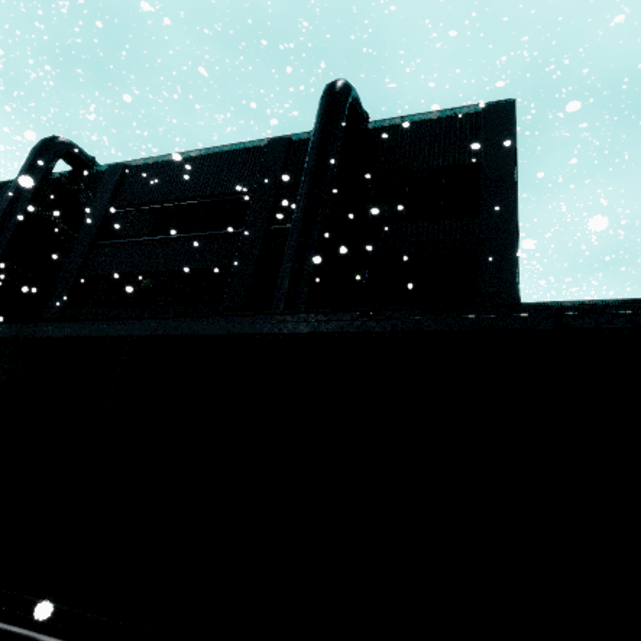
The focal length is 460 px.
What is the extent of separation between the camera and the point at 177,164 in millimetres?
19736

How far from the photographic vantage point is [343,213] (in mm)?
15362

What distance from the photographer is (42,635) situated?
24.7 ft

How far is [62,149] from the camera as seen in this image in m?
21.4

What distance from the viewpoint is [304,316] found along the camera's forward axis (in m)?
4.48

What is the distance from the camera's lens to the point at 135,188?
20056 mm

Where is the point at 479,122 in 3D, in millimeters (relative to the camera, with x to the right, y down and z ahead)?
(5226, -6496, 14663)

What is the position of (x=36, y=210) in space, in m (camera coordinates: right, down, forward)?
(-12.80, -5.03, 22.12)

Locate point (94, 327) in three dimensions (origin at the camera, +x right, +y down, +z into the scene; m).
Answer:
(-2.58, 0.08, 5.58)

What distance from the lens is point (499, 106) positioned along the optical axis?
14360 millimetres

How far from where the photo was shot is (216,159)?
62.0ft

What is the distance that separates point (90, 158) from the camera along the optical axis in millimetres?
22643
